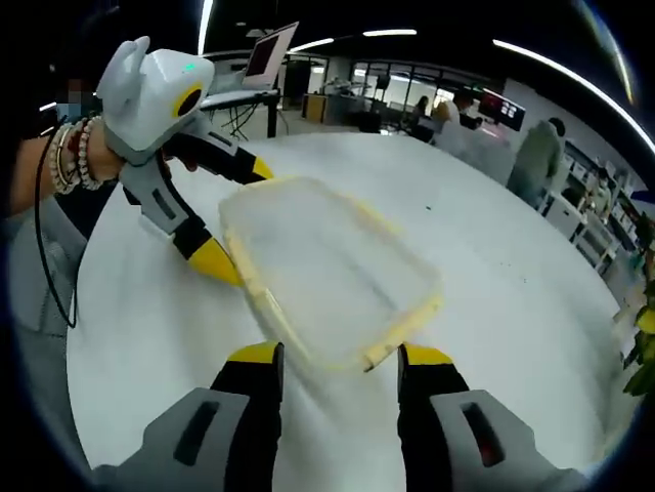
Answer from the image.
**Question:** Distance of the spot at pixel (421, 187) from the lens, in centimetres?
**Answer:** I'd say 43 cm.

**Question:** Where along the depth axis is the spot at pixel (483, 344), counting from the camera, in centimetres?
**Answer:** Approximately 17 cm.

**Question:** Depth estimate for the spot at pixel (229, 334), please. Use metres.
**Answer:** Around 0.15 m.

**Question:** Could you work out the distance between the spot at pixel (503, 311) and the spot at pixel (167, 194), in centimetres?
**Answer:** About 36 cm apart.

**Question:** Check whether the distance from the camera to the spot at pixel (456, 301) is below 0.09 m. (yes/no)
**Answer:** No

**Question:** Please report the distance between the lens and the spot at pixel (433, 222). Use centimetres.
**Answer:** Around 32 cm.

